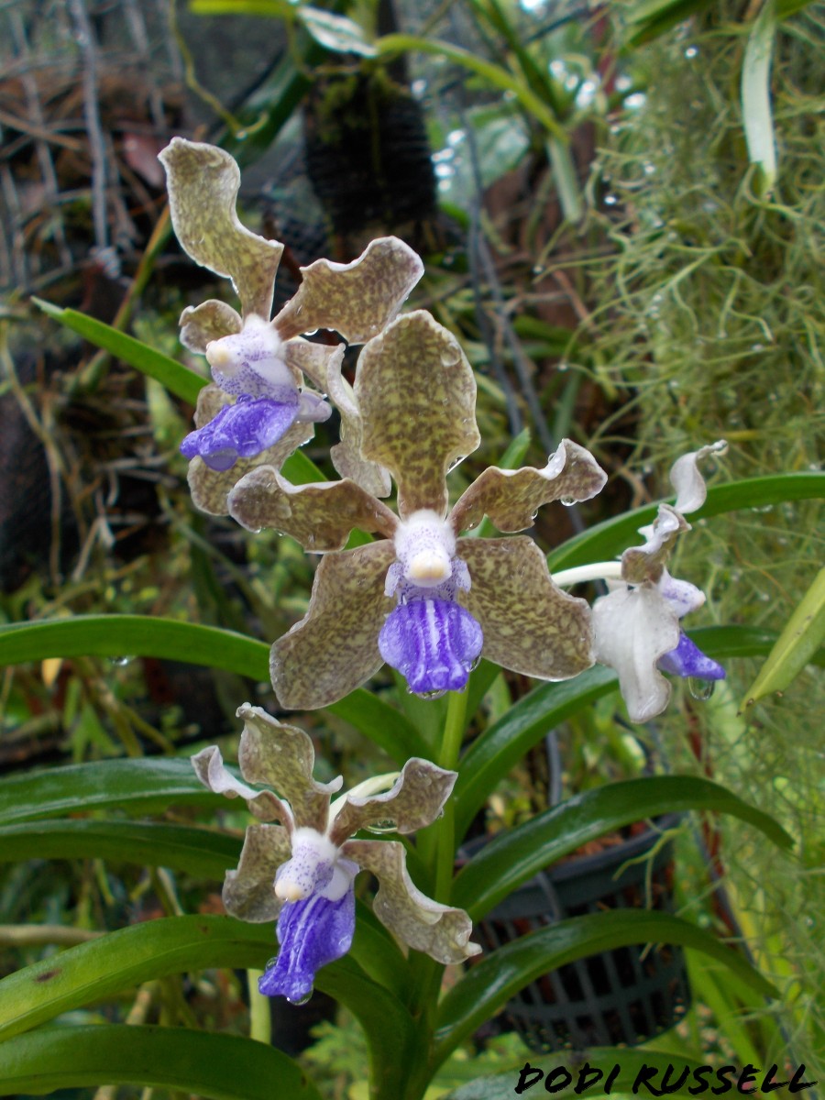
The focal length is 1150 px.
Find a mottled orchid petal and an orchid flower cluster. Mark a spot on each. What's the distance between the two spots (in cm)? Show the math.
Mottled orchid petal: at (416, 407), depth: about 17.6 cm
Orchid flower cluster: at (391, 573), depth: about 17.9 cm
Difference across the image: about 2.6 cm
Depth difference = 17.9 - 17.6 = 0.3 cm
Distance = sqrt(difference across the image^2 + depth difference^2) = sqrt(2.6^2 + 0.3^2) = 2.6 cm
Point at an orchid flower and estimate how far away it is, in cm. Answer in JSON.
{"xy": [420, 544], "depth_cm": 17.7}
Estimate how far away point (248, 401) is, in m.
0.186
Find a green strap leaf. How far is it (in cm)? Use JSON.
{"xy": [557, 709], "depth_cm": 21.8}
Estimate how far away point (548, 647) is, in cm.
18.1
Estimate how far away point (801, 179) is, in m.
0.288
